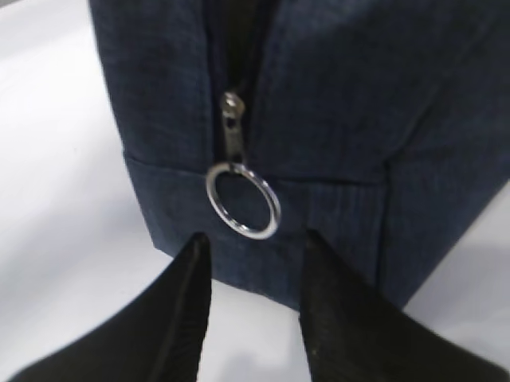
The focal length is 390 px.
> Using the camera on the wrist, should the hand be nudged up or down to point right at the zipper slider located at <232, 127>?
up
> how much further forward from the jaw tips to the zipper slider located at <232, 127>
0.6 inches
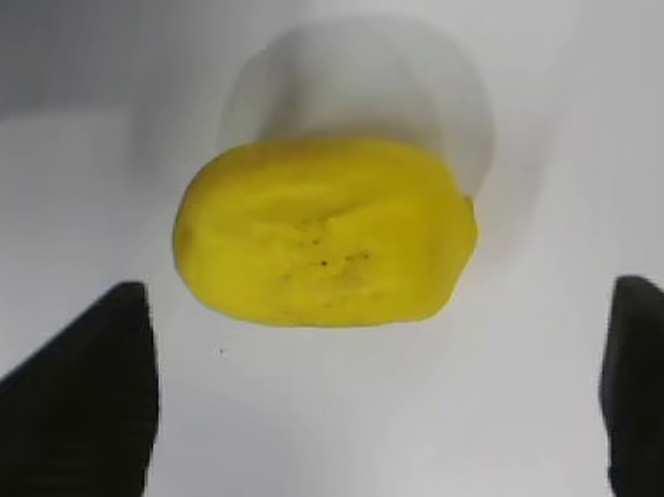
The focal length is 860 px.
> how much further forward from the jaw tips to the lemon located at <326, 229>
2.4 inches
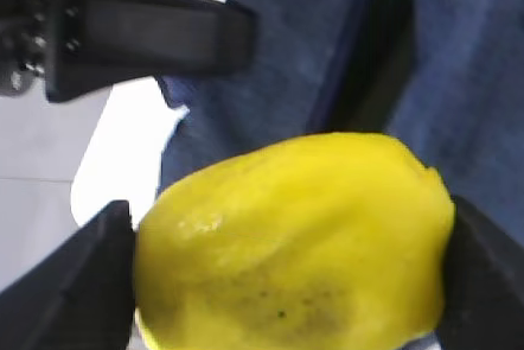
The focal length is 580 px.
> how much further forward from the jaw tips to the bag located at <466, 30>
2.7 inches
